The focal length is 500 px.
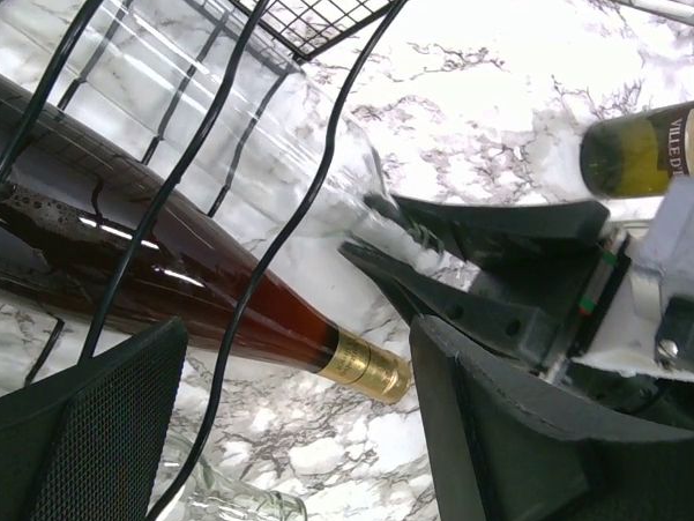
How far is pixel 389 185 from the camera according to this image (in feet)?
1.12

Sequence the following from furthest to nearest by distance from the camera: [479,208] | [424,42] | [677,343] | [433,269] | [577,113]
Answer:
[577,113] → [424,42] → [433,269] → [479,208] → [677,343]

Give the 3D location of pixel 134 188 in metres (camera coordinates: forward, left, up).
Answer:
(0.184, 0.080, 0.027)

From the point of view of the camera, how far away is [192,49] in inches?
10.27

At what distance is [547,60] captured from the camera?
435 millimetres

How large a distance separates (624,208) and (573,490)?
51.5cm

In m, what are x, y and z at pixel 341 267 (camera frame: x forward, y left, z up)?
(0.320, 0.004, -0.004)

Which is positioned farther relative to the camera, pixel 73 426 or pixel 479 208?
pixel 479 208

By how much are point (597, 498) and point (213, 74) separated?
0.27 metres

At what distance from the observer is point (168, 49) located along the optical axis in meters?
0.25

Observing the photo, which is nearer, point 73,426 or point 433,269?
point 73,426

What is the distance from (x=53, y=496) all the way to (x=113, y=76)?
0.22 m

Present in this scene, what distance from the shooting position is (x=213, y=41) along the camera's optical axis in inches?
10.52

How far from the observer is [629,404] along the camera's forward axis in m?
0.24

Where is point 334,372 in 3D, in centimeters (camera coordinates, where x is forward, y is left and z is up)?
(26.2, 0.7, -5.9)

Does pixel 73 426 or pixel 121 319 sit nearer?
pixel 73 426

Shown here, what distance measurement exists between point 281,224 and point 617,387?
0.19 metres

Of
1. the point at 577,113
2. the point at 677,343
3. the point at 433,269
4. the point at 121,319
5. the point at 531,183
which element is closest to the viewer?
the point at 677,343

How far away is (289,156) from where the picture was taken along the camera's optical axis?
0.974 feet

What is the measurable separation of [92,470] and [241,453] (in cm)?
21.6

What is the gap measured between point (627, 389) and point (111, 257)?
0.766 ft

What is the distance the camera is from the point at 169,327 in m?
0.13

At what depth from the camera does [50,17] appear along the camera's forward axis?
22.3 cm
